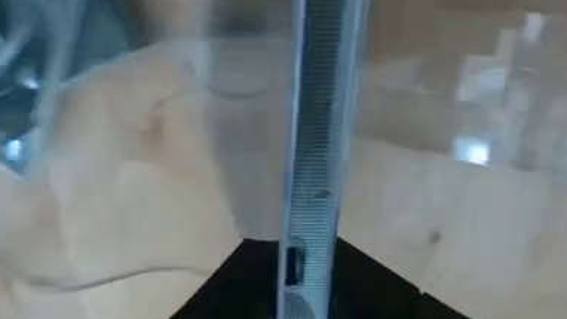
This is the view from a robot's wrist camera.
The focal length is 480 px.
**Question:** Who's closer to the camera, the surface at (438, 36) or the surface at (24, 95)?
**Answer:** The surface at (438, 36).

**Question:** What's the z-distance of the surface at (52, 143) from the camera in inches?
**Answer:** About 9 in.

**Question:** Say how far the surface at (380, 147) is from the surface at (492, 235). (in inches)
**Answer:** About 2 in.

**Question:** How much distance lies between the surface at (52, 143) and the surface at (484, 140), point to point in inches?
**Answer:** About 8 in.

**Question:** does the surface at (492, 235) sit further than 10 in away from the lens
Write 1 for yes and 0 for no.
**Answer:** 0

**Question:** i need the depth for the surface at (380, 147)
(in inches)
**Answer:** About 8 in.

**Question:** Camera distance of the surface at (503, 181) in inches?
**Answer:** About 7 in.

